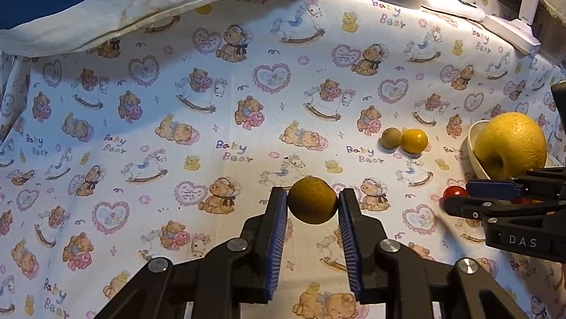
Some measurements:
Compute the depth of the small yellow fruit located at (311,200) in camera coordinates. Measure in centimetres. Estimated at 11.6 cm.
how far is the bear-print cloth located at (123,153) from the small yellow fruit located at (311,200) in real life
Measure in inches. About 8.2 in apart.
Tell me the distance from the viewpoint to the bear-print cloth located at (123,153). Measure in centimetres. It's roughly 21.1 cm from the lens.
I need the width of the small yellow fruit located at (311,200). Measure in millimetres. Something like 24 mm.
